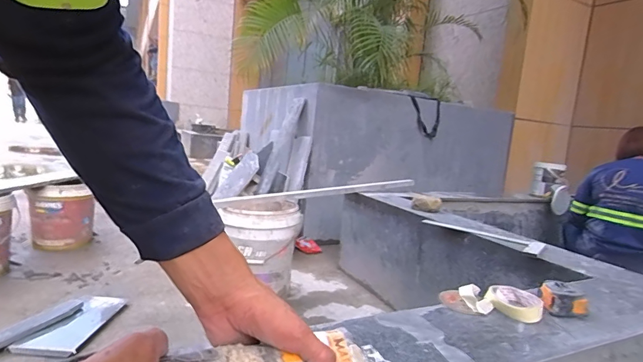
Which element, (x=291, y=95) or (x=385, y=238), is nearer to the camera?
(x=385, y=238)

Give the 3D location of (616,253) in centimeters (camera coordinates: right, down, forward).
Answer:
(149.2, 36.5, 198.4)

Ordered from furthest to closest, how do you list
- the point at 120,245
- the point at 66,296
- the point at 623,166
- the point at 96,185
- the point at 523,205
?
the point at 523,205, the point at 120,245, the point at 623,166, the point at 66,296, the point at 96,185

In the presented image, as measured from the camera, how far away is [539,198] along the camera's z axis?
2.592 metres

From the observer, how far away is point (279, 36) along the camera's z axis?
2714 millimetres

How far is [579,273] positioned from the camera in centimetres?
94.0

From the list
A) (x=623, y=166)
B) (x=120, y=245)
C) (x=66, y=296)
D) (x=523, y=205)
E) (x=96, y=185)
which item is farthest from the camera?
(x=523, y=205)

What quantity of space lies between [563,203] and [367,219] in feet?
4.572

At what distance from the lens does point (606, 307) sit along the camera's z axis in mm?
751

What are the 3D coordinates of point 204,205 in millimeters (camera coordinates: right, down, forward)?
(-104, 21, 353)

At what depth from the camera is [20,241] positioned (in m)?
2.103

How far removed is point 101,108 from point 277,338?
0.780ft

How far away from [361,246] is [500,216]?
94.3cm

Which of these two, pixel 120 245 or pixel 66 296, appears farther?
pixel 120 245

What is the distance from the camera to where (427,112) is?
2.707 metres

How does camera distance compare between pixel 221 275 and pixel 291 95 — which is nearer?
pixel 221 275

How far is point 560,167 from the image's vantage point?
2.460 metres

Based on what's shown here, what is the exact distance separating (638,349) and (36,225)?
2418 millimetres

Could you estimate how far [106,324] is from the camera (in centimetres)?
139.3

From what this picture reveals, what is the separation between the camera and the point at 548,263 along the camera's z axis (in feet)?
3.296

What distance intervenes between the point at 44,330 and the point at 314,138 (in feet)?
5.327

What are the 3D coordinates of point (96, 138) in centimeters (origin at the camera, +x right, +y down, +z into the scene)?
(-17.5, -3.3, 31.1)

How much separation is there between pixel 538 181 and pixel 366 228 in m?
1.433
